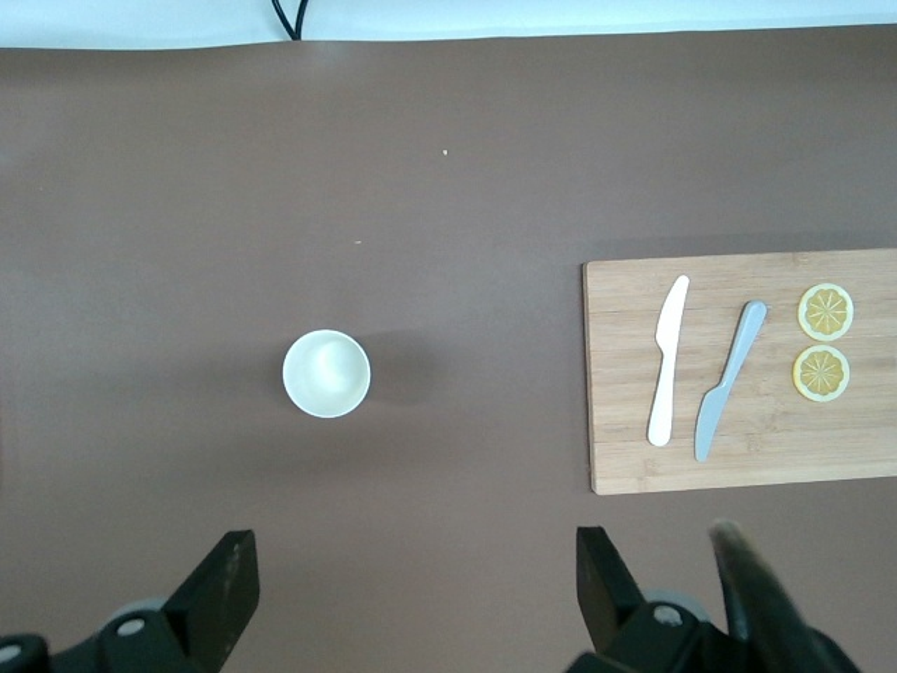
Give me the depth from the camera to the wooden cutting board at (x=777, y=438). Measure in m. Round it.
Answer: 0.55
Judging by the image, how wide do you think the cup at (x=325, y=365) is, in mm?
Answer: 77
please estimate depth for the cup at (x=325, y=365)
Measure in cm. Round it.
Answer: 53
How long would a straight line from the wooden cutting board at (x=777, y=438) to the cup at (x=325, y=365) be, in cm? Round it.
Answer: 46
